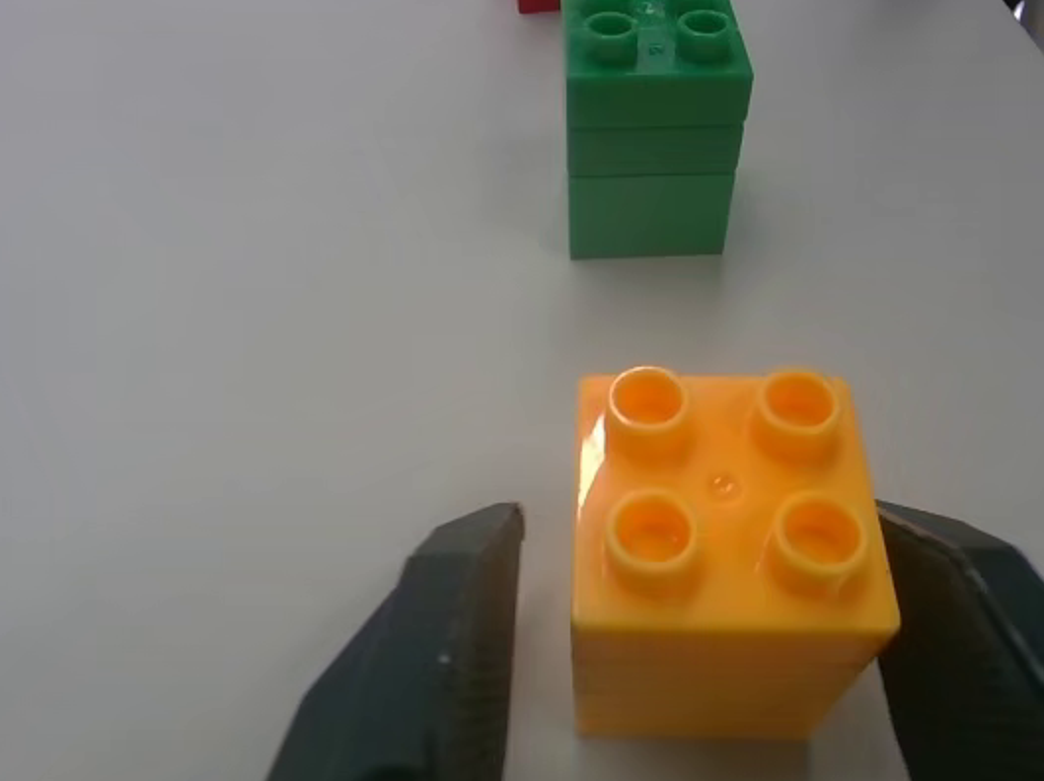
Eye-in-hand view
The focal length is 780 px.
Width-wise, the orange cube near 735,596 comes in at 0.031 m.
